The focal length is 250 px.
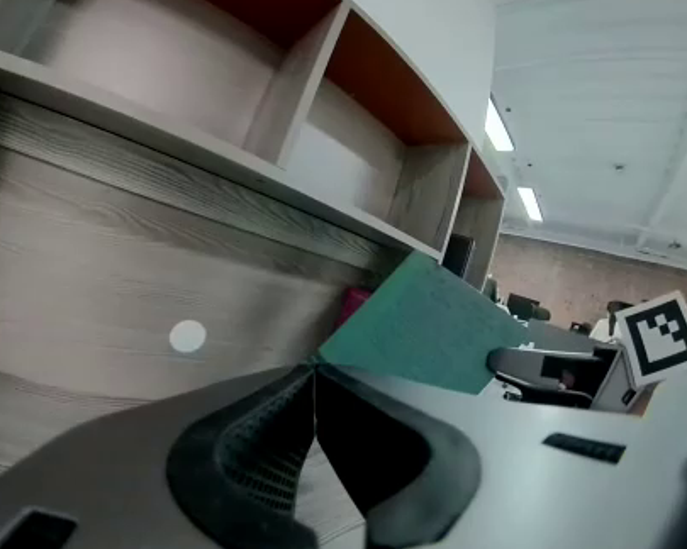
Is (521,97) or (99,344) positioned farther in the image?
(521,97)

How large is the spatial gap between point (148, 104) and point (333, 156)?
26.9cm

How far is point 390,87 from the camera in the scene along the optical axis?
0.315m

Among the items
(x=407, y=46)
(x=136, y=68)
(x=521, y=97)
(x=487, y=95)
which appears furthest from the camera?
(x=521, y=97)

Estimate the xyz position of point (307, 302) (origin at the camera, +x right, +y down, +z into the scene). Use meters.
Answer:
(-0.059, 0.047, 0.426)

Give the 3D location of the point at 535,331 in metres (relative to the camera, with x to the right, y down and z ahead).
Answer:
(1.661, 0.521, 2.004)

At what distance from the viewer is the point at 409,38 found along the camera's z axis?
15.99 inches

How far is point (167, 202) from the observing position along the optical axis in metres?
0.241

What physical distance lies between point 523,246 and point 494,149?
9.588ft

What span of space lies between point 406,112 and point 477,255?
0.388m

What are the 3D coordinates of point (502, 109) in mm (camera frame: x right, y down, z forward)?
(1672, -1612, 2109)

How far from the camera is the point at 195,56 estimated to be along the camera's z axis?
0.209 metres

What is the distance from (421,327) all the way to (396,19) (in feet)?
1.879

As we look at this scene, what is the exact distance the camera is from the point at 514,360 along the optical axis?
222mm

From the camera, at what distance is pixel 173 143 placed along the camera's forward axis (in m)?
0.165

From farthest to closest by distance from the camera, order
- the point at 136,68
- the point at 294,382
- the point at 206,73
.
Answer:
the point at 206,73 > the point at 136,68 > the point at 294,382

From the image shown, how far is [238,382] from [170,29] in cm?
37.2

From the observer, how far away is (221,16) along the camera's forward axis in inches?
8.08

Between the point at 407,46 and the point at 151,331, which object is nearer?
the point at 151,331

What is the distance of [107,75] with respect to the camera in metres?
0.156

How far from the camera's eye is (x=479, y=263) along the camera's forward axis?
596 mm

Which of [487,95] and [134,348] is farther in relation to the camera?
[487,95]
